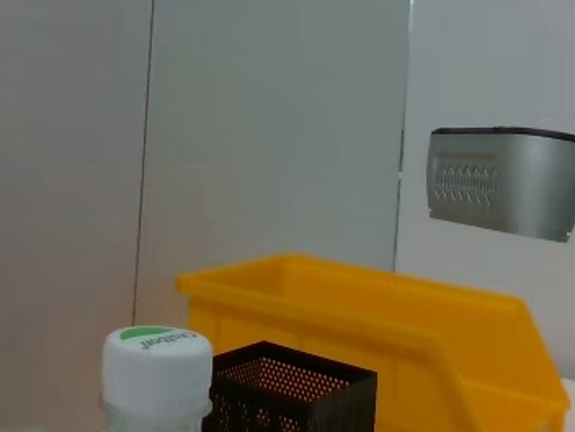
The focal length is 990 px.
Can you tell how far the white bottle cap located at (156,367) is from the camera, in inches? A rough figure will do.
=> 11
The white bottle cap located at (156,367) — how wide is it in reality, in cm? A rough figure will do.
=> 3
